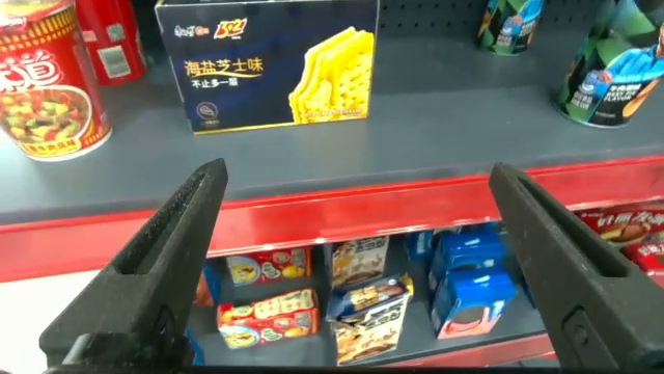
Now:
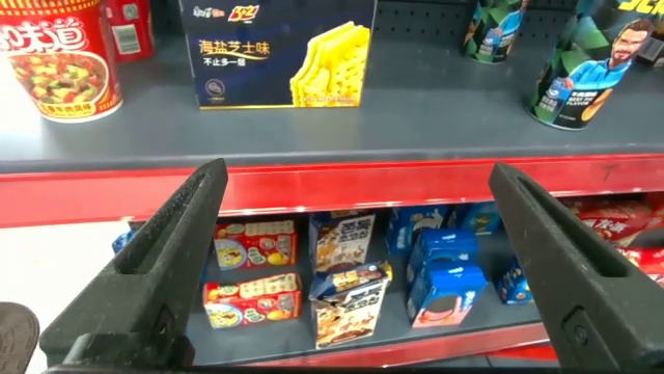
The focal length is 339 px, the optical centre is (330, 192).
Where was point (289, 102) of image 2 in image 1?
[290, 119]
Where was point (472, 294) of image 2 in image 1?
[501, 303]
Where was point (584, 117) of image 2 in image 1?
[626, 113]
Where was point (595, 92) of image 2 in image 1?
[638, 85]
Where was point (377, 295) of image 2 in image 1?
[398, 311]
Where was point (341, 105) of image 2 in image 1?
[347, 118]
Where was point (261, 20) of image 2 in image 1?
[251, 34]
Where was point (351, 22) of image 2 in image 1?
[351, 27]
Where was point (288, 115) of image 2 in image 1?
[290, 134]
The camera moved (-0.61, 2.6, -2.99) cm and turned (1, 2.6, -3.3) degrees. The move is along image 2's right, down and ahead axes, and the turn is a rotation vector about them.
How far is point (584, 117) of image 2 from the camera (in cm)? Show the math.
Match in image 1: (626, 113)
Lens distortion: small
Without the rotation = (626, 113) rotated by (-1, -2.6, 3.3) degrees = (603, 138)
Parallax in y = 138 - 117 = 21 px
Pixels from centre = 138 - 192 = -54 px
Depth = (focal length × move down - pixels from centre × move ahead) / parallax = (339 × 2.6 - (-54) × (-2.99)) / 21 = (881.4 - 161.46) / 21 = 719.94 / 21 = 34.3 cm
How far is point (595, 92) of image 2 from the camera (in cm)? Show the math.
Match in image 1: (638, 85)
Lens distortion: small
Without the rotation = (638, 85) rotated by (-1, -2.6, 3.3) degrees = (615, 112)
Parallax in x = 615 - 595 = 20 px
Pixels from centre = 615 - 330 = 285 px
Depth = (focal length × move right - pixels from centre × move ahead) / parallax = (339 × (-0.61) - 285 × (-2.99)) / 20 = (-206.79 - (-852.15)) / 20 = 645.36 / 20 = 32.3 cm
